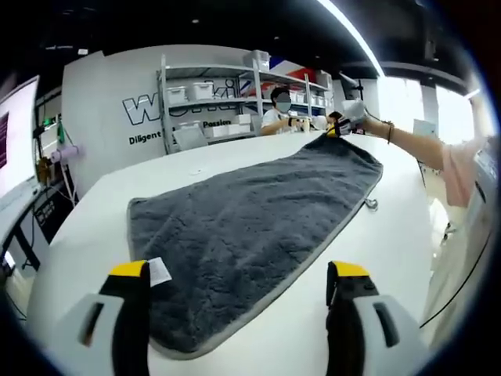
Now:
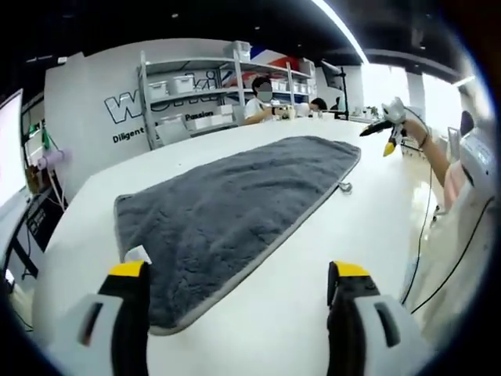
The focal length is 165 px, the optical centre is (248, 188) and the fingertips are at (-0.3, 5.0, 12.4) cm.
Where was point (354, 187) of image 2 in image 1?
[379, 204]
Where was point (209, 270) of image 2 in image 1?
[235, 290]
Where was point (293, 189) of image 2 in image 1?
[320, 204]
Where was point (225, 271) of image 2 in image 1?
[254, 291]
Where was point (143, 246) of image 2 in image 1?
[162, 258]
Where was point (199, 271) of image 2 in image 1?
[224, 290]
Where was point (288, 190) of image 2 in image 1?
[315, 205]
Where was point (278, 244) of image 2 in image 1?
[309, 262]
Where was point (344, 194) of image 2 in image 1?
[369, 211]
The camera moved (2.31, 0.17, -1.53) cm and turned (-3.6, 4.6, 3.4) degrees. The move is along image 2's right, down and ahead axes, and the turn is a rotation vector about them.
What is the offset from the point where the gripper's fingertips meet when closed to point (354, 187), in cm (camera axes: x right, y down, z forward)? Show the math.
Same point in image 1: (379, 204)
Lens distortion: too large to triangulate
Depth ≈ 27.0 cm
Right of the camera ≈ 20.4 cm
Down from the camera ≈ -0.2 cm
Offset = (right, down, depth) - fingertips = (20.4, -0.2, 27.0) - (-0.3, 5.0, 12.4) = (20.7, -5.2, 14.6) cm
Between the fingers? no
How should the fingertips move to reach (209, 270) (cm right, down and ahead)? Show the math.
Same point in image 1: (235, 290)
Lens distortion: too large to triangulate
Depth ≈ 15.1 cm
Right of the camera ≈ -4.0 cm
Down from the camera ≈ 8.4 cm
Offset = (right, down, depth) - fingertips = (-4.0, 8.4, 15.1) - (-0.3, 5.0, 12.4) = (-3.7, 3.4, 2.7) cm
Between the fingers? no
